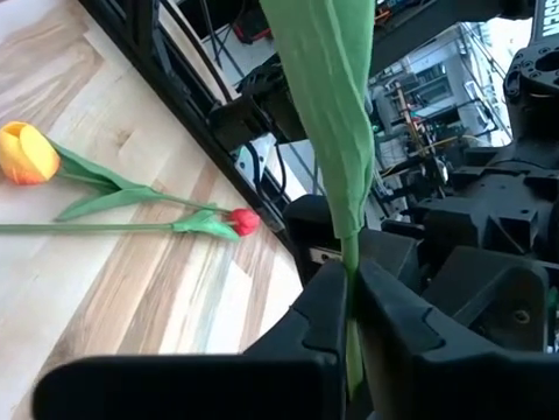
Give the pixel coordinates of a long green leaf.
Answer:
(326, 105)

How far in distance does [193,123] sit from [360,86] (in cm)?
40.8

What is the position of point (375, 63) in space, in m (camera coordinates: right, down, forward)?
(0.108, -0.164, 0.414)

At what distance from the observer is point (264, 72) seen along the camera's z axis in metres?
0.459

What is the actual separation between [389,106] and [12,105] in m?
5.336

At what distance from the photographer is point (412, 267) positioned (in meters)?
0.139

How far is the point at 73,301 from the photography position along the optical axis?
0.283m

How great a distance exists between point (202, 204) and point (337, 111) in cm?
37.3

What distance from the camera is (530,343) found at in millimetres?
115

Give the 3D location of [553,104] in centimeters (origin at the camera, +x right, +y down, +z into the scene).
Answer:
(15.4, -6.0, 19.7)

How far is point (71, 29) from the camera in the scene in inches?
14.67

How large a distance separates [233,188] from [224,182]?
0.77 inches

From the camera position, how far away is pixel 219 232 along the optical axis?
1.449 ft

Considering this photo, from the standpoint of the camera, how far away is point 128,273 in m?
0.332

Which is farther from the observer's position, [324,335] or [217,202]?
[217,202]

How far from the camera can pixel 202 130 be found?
1.553ft

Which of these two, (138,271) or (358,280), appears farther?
(138,271)

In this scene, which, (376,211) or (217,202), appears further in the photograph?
(376,211)
